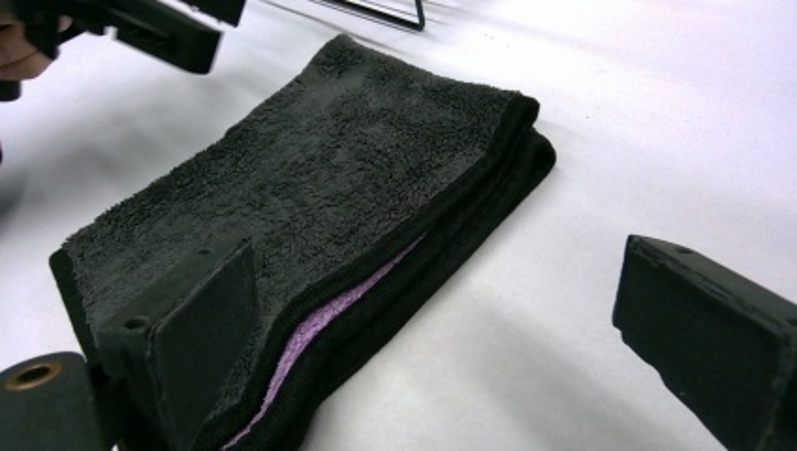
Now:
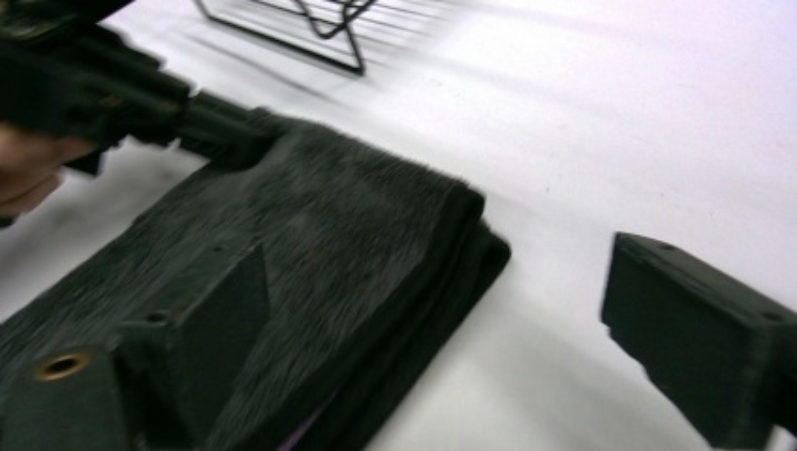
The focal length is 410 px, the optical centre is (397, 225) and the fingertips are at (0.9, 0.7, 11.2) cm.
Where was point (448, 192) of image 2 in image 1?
[509, 100]
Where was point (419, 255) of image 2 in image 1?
[482, 151]
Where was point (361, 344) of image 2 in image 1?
[434, 211]
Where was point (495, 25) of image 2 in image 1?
out of view
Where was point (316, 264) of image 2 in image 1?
[395, 156]
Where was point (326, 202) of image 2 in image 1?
[399, 115]
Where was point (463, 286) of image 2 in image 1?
[518, 175]
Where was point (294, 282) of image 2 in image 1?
[375, 169]
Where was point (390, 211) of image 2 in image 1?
[457, 119]
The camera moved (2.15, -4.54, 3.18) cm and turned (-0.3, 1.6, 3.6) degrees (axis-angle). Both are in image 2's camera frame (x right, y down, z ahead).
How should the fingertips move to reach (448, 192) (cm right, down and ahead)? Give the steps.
Same point in image 1: (509, 100)
Lens distortion: small
Without the rotation = (509, 100) rotated by (0.3, -1.6, -3.6) degrees = (489, 92)
Shift in y = 92 - 192 = -100 px
Pixels from centre = 92 - 225 = -133 px
Depth = (focal length * move down - pixels from centre * move ahead) / shift = (410 * (-4.54) - (-133) * 3.18) / (-100) = (-1861.4 - (-422.94)) / (-100) = -1438.46 / (-100) = 14.4 cm
Right of the camera = (x - centre x) * depth / focal length = (448 - 397) * 14.4 / 410 = 1.8 cm
Down from the camera = (y - centre y) * depth / focal length = (192 - 225) * 14.4 / 410 = -1.2 cm
From the fingertips = (right, down, depth) - fingertips = (1.8, -1.2, 14.4) - (0.9, 0.7, 11.2) = (0.9, -1.9, 3.2) cm
Between the fingers? no
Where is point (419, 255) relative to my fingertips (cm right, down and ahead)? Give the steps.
Same point in image 1: (482, 151)
Lens distortion: small
Without the rotation = (482, 151) rotated by (0.3, -1.6, -3.6) degrees = (465, 144)
Shift in y = 144 - 255 = -111 px
Pixels from centre = 144 - 225 = -81 px
Depth = (focal length * move down - pixels from centre * move ahead) / shift = (410 * (-4.54) - (-81) * 3.18) / (-111) = (-1861.4 - (-257.58)) / (-111) = -1603.82 / (-111) = 14.4 cm
Right of the camera = (x - centre x) * depth / focal length = (419 - 397) * 14.4 / 410 = 0.8 cm
Down from the camera = (y - centre y) * depth / focal length = (255 - 225) * 14.4 / 410 = 1.1 cm
From the fingertips = (right, down, depth) - fingertips = (0.8, 1.1, 14.4) - (0.9, 0.7, 11.2) = (-0.1, 0.4, 3.2) cm
Between the fingers? no
